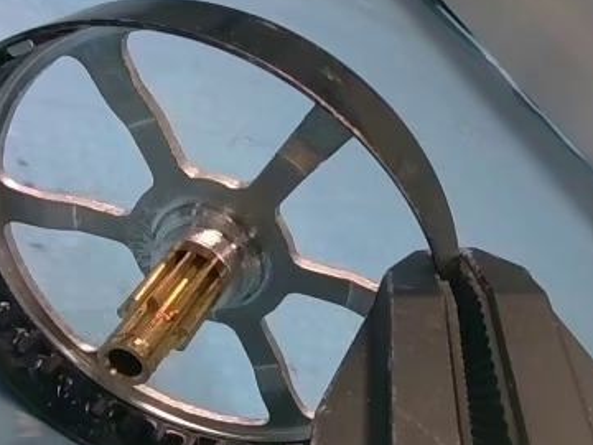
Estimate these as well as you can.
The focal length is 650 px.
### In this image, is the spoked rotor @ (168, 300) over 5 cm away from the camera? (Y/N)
Y.

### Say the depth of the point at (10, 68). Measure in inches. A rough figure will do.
It's 4 in away.

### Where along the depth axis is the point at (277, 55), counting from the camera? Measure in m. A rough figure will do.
The point at (277, 55) sits about 0.09 m away.

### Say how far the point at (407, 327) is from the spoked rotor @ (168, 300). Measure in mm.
Straight line: 46 mm.

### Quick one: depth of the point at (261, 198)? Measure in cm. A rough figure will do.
Its depth is about 11 cm.

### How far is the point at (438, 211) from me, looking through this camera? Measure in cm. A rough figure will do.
Its depth is about 9 cm.

